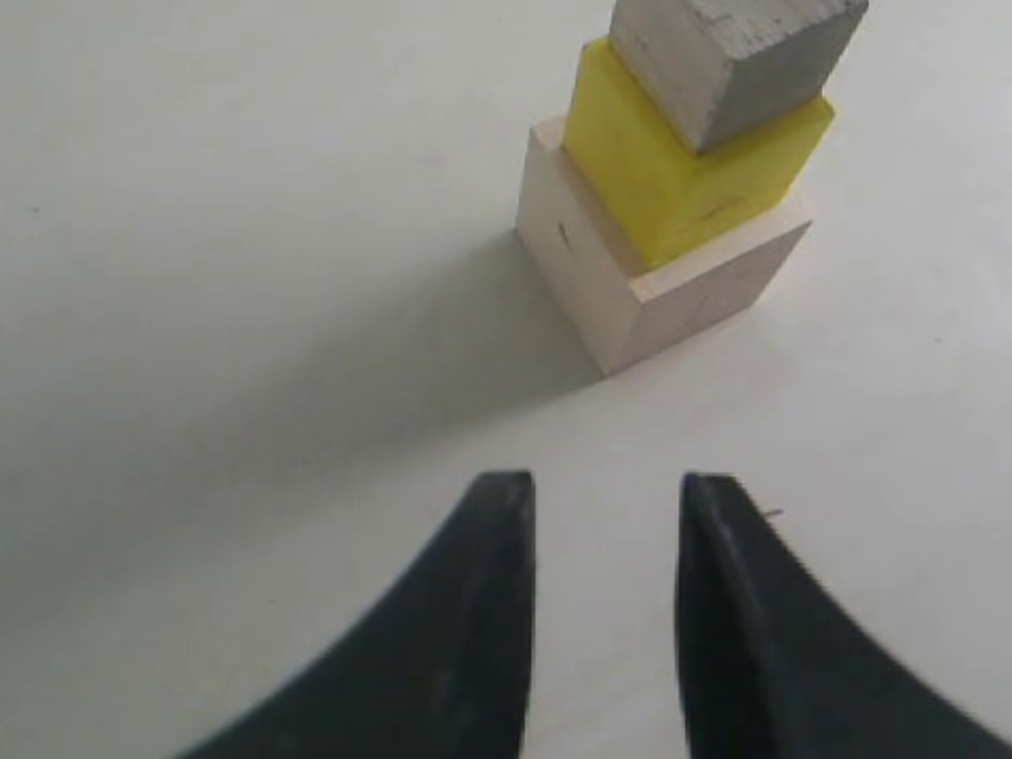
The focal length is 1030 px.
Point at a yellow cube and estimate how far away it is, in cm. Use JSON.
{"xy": [669, 195], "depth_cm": 32.5}
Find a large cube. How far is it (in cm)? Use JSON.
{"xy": [741, 5], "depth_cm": 27.9}
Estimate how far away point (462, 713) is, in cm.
8.7
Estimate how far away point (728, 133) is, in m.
0.31
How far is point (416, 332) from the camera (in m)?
0.43
